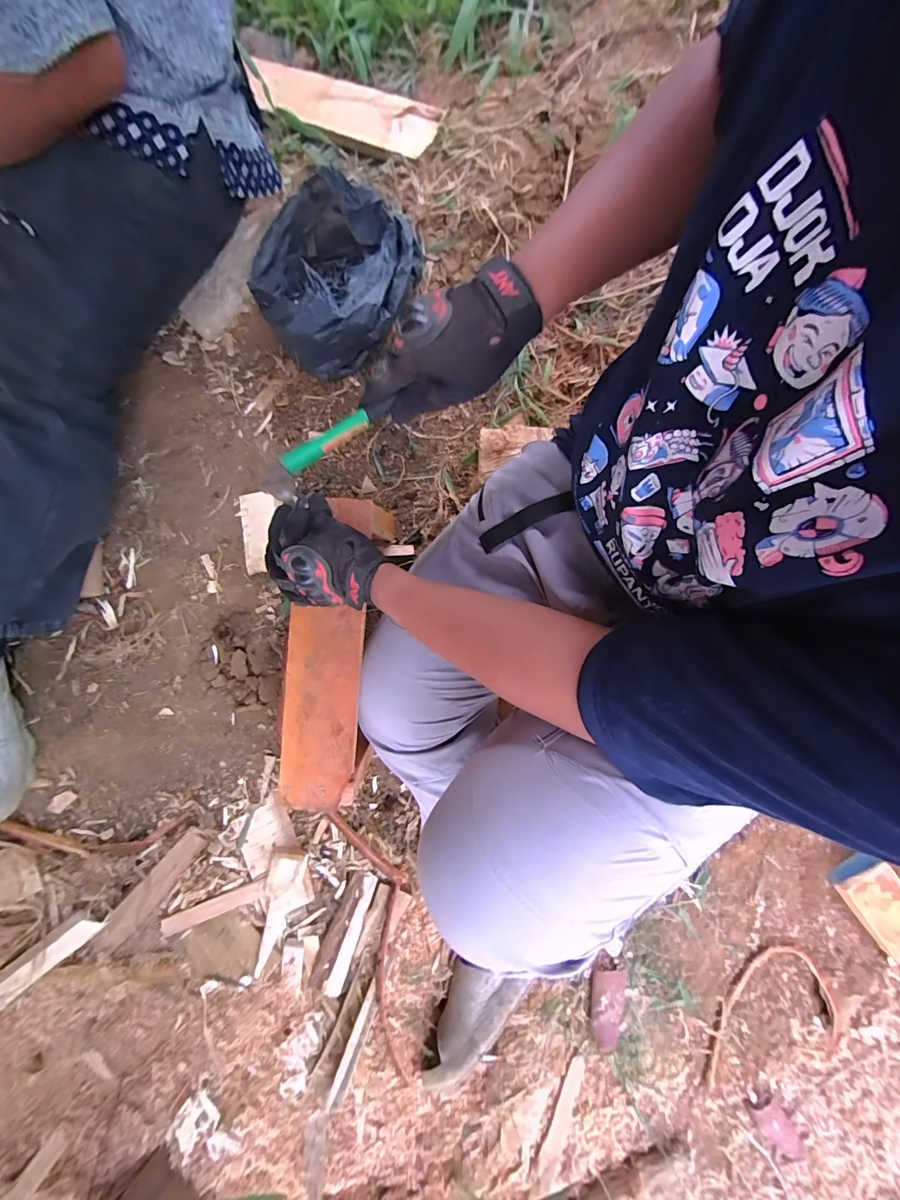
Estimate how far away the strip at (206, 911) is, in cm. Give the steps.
Edges: (159, 931), (264, 886)
Actual size: about 16.9 cm
Size in pixels = sqrt((264 - 159)^2 + (931 - 886)^2) = 114 px
Focal length: about 410 px
Depth = focal length * actual size / size in pixels = 410 * 16.9 / 114 = 60.8 cm
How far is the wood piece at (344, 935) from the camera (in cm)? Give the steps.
Edges: (364, 872), (324, 995)
Actual size: about 20.1 cm
Size in pixels = sqrt((364 - 324)^2 + (995 - 872)^2) = 129 px
Depth = focal length * actual size / size in pixels = 410 * 20.1 / 129 = 63.9 cm
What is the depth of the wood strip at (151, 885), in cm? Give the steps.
Edges: (207, 833), (96, 954)
Actual size: about 23.8 cm
Size in pixels = sqrt((207 - 96)^2 + (954 - 833)^2) = 164 px
Depth = focal length * actual size / size in pixels = 410 * 23.8 / 164 = 59.5 cm
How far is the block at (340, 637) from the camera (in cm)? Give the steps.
Edges: (352, 498), (306, 811)
Actual size: about 40.2 cm
Size in pixels = sqrt((352 - 306)^2 + (811 - 498)^2) = 316 px
Depth = focal length * actual size / size in pixels = 410 * 40.2 / 316 = 52.2 cm
